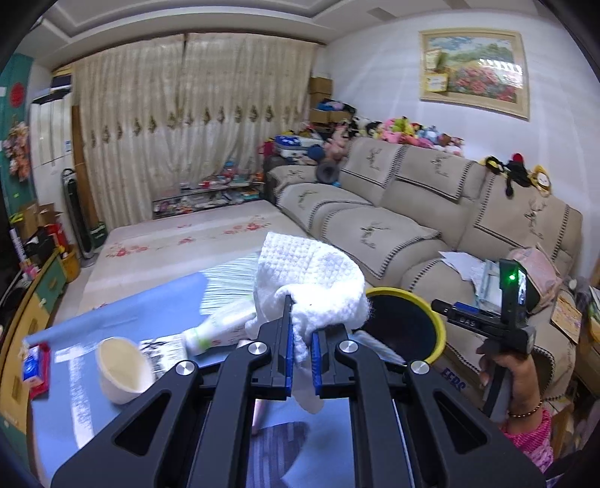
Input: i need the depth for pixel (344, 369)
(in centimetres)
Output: Its depth is about 7.1 cm.
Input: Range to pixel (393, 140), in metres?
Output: 1.763 m or so.
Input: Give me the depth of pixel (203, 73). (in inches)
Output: About 74.9 in from the camera.
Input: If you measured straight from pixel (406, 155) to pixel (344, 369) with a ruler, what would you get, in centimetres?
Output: Close to 191.3 cm.
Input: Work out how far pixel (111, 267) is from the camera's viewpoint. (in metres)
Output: Maybe 1.319 m.
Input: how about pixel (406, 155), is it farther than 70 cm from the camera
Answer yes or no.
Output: yes
